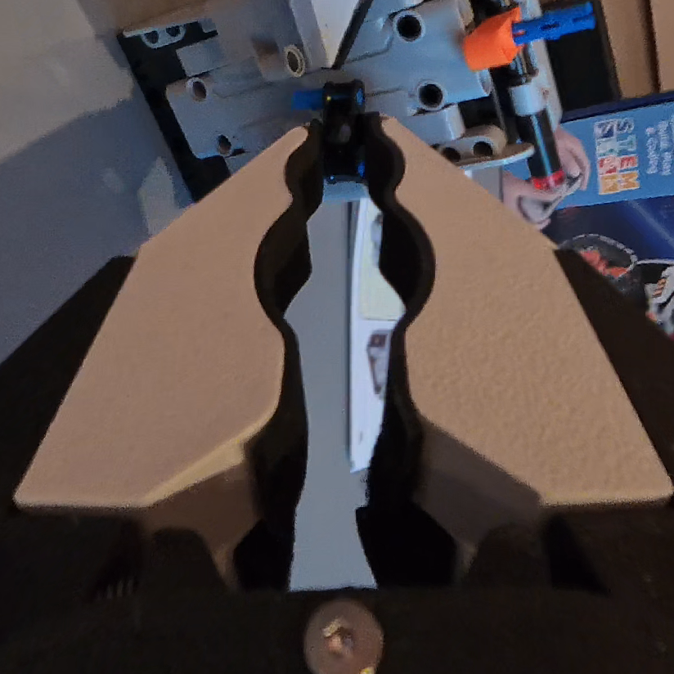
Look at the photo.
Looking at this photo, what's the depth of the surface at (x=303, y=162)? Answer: 115 mm.
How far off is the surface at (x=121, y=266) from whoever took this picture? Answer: 95 mm.
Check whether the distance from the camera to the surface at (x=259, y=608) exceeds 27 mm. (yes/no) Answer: Yes.
